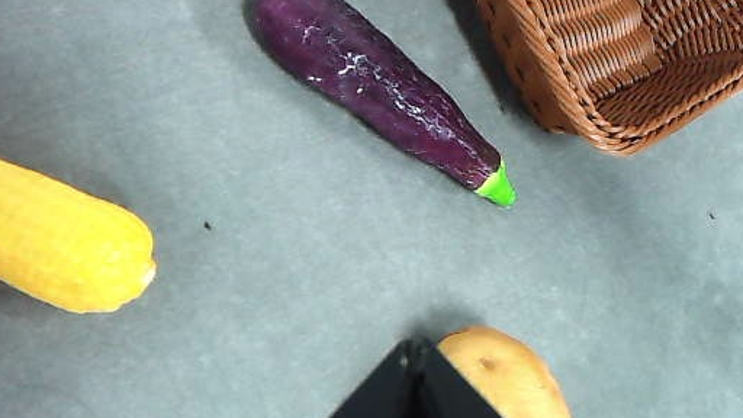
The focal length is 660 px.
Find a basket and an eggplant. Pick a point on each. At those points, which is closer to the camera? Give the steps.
Basket: at (617, 10), depth ≈ 45.9 cm
Eggplant: at (311, 31), depth ≈ 31.1 cm
Compare the depths: 31.1 < 45.9
Closer: eggplant
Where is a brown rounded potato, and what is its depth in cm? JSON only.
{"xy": [498, 365], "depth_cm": 29.6}
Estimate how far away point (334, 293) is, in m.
0.319
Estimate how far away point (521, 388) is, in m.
0.295
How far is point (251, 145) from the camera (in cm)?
31.9
